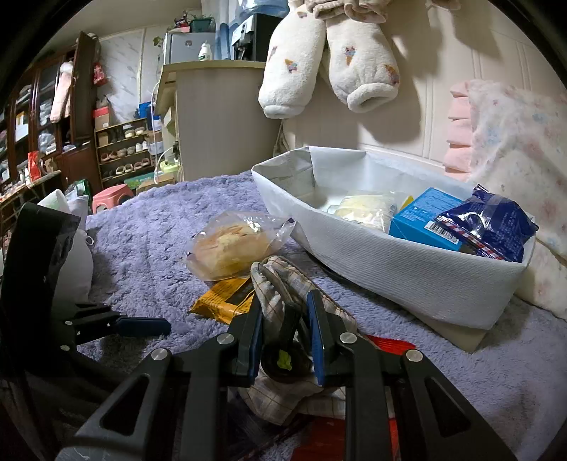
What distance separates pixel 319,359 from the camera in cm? Looks like 7.2 cm.
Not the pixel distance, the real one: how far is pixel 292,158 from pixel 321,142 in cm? Just about 31.2 cm.
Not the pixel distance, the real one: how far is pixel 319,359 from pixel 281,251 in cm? I get 19.9 cm.
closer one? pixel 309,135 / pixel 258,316 Pixel 258,316 is closest.
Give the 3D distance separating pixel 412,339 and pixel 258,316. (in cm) The distance is about 13.8 cm.
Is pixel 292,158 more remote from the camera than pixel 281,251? Yep.
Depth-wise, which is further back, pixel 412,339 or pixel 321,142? My answer is pixel 321,142.
